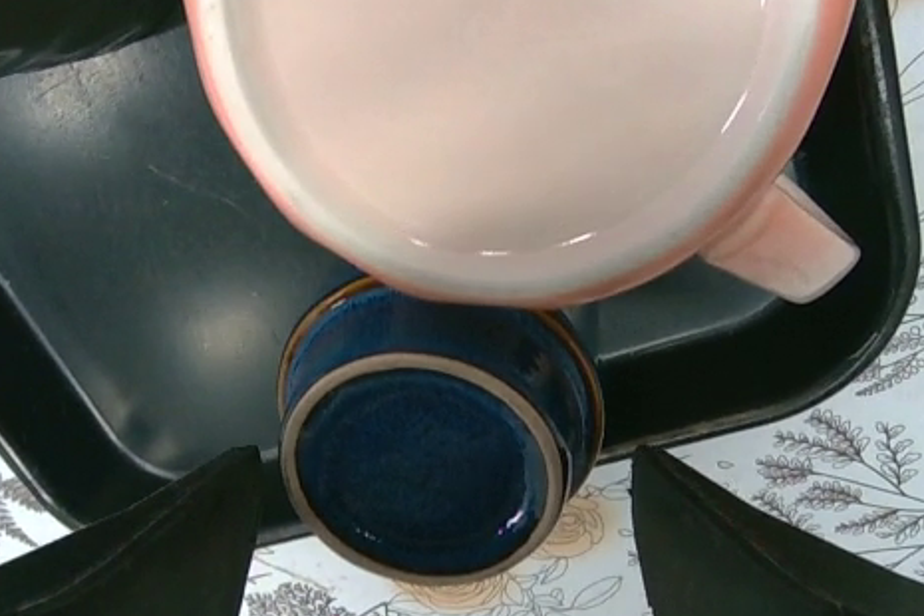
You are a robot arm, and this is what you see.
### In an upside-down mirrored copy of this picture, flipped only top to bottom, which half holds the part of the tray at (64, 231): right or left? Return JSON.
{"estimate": "left"}

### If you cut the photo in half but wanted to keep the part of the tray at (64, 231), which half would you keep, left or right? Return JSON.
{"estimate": "left"}

